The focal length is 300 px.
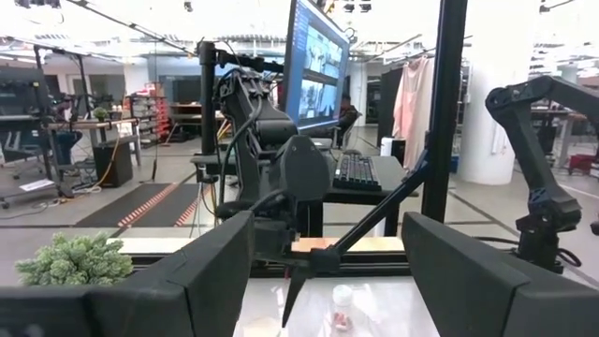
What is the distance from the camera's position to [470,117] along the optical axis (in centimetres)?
391.3

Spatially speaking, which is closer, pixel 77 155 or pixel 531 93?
pixel 531 93

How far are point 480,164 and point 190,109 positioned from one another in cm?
436.2

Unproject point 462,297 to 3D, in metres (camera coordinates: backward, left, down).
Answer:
(-0.073, -0.039, 0.031)

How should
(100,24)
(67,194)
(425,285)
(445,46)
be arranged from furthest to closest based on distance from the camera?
1. (100,24)
2. (67,194)
3. (445,46)
4. (425,285)

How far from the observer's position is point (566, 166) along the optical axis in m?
4.569

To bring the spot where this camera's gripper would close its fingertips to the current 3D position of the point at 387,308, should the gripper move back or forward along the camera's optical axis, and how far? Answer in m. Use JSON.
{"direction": "forward", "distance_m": 0.425}

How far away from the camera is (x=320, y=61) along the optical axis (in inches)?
43.27

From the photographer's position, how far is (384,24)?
4598mm

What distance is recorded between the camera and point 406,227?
10.3 centimetres

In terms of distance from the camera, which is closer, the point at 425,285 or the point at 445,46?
the point at 425,285

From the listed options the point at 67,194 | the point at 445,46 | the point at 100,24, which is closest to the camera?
the point at 445,46

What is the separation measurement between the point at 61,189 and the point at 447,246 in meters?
4.546

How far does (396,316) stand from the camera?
0.515 metres

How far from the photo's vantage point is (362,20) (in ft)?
15.102

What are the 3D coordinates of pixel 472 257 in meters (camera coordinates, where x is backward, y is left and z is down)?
(-0.070, -0.039, 0.020)

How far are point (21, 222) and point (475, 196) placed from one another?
191.76 inches

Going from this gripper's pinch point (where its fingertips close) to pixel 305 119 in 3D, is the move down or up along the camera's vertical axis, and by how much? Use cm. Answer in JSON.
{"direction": "up", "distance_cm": 20.5}

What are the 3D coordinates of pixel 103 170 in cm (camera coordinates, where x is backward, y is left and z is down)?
(-389.6, 257.6, -0.7)

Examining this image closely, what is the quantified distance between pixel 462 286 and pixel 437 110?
1.734ft

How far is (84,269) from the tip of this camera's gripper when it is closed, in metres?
0.490

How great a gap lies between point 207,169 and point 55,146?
373.8 centimetres

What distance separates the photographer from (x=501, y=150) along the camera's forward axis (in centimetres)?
382.9

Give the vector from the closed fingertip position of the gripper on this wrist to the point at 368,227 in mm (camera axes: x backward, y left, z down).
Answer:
(-494, -121, 92)

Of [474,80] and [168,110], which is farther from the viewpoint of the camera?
[168,110]

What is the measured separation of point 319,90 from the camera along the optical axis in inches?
45.50

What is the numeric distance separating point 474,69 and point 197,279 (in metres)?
4.497
